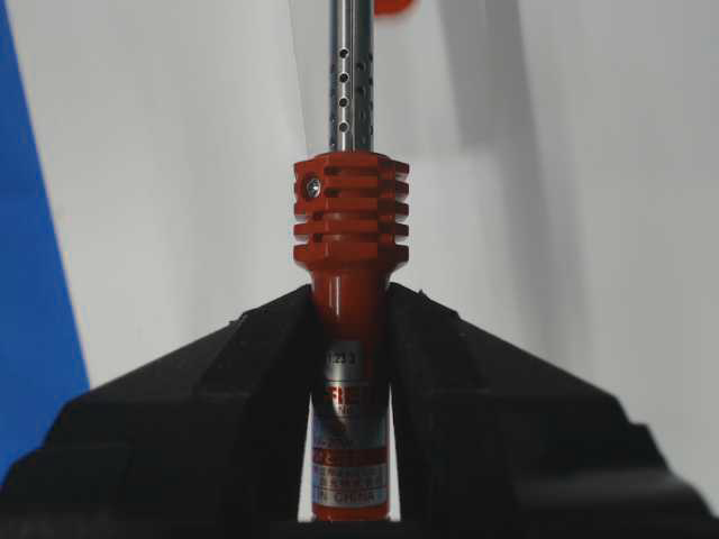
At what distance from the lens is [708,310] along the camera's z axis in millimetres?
243

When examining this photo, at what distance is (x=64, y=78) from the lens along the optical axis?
0.740 feet

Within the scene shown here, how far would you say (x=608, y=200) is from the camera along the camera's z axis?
23.5 centimetres

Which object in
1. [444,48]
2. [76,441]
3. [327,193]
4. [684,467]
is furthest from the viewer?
[684,467]

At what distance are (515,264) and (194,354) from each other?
15.8 centimetres

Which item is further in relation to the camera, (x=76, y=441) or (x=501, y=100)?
(x=501, y=100)

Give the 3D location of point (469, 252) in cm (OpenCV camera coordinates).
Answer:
(3.7, -0.9, 23.7)

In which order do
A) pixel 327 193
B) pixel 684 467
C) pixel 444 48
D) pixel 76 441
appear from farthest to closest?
1. pixel 684 467
2. pixel 444 48
3. pixel 327 193
4. pixel 76 441

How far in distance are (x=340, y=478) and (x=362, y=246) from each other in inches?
1.78

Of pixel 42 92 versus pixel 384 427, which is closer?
pixel 384 427

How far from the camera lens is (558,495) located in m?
0.07

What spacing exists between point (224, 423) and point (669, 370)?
0.21 m

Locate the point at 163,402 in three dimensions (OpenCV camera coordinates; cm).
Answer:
(-2.1, 1.3, 8.0)

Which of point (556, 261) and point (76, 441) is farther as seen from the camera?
point (556, 261)

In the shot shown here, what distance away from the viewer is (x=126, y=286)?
238 mm

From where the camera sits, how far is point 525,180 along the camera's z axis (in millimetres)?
233

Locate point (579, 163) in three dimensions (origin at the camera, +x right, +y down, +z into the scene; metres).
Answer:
(0.071, -0.037, 0.233)

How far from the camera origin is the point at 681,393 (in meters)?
0.25

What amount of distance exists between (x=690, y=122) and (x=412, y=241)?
0.313 feet

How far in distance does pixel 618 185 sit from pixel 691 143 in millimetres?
26

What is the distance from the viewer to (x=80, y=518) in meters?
0.06

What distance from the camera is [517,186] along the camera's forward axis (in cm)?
23.4

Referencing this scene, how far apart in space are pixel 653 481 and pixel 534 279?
6.87 inches
